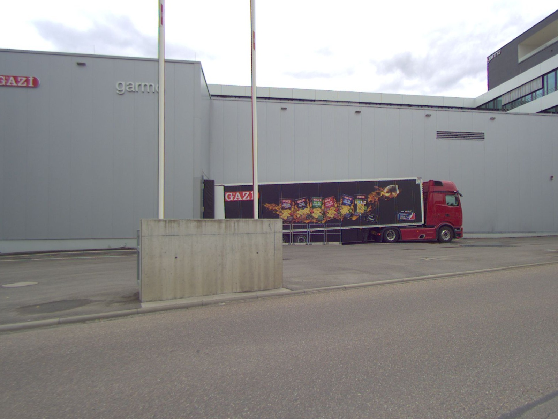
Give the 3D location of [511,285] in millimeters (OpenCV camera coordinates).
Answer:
(5090, 1587, 7225)

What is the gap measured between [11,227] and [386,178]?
20.3 meters

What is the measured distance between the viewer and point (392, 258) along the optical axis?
37.5 ft

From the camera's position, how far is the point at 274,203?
20.4 metres

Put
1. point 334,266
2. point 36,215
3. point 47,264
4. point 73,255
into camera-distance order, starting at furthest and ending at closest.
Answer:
point 36,215, point 73,255, point 47,264, point 334,266

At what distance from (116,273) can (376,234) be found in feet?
52.9

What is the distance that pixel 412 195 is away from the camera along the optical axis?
69.9ft

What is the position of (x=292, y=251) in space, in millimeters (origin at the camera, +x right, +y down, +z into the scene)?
(598, 1692, 14362)

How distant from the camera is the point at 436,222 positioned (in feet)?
70.3

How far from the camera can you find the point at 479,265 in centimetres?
957

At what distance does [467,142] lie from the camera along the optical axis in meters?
26.0

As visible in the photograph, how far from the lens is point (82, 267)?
1010 centimetres

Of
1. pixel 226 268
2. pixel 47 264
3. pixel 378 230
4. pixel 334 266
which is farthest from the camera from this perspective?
pixel 378 230

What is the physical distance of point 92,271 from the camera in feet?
30.4

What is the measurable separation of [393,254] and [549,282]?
5840mm

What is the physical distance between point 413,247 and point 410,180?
635cm

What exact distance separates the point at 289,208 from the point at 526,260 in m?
12.4

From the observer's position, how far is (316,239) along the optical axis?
1922 cm

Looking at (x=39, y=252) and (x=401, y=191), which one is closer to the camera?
(x=39, y=252)

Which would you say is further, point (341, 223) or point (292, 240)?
point (341, 223)

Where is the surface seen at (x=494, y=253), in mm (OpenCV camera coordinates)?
(8304, 1621, 12805)

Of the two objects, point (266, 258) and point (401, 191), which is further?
point (401, 191)

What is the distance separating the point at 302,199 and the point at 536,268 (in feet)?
42.2
